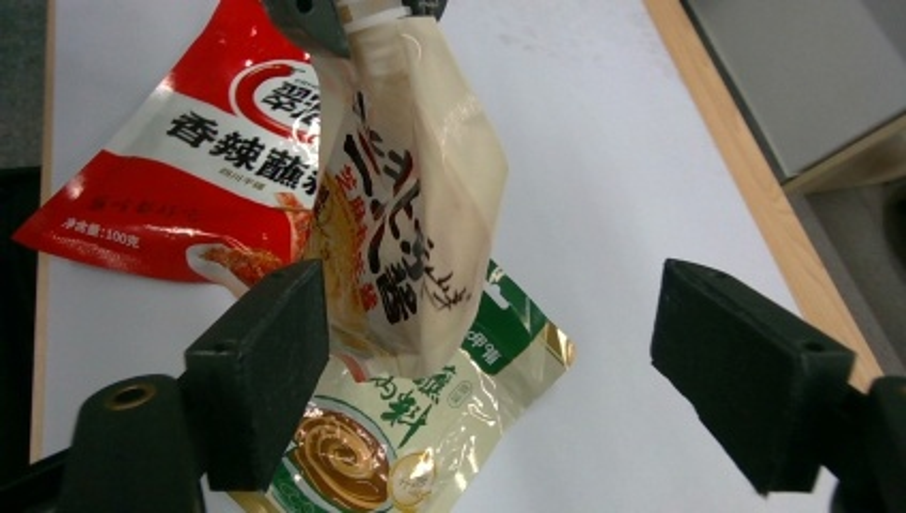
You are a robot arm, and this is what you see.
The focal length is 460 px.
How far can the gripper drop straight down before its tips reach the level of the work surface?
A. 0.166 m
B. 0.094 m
A.

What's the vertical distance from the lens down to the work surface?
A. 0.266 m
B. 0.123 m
A.

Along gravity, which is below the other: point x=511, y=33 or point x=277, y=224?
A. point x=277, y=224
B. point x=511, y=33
B.

